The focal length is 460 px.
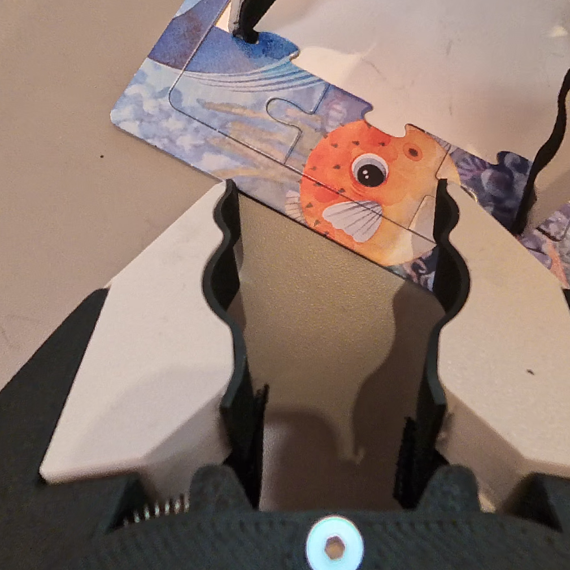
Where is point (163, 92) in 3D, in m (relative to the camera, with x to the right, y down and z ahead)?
(-0.041, -0.068, 0.158)

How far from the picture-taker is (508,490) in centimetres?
6.4

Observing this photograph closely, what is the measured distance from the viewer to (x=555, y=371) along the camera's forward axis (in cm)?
7.1

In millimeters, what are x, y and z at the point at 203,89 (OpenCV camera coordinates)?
(-28, -69, 156)

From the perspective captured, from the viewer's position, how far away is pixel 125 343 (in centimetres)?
8.4

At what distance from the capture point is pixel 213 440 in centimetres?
7.5

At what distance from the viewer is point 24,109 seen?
0.530 ft

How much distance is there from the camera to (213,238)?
10.7 cm

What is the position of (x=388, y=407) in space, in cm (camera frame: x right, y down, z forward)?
(3.3, 3.8, 14.5)

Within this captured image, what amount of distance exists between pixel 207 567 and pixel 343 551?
15mm

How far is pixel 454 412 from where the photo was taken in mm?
68

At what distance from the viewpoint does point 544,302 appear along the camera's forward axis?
82mm

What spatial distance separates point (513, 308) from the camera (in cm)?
8.2
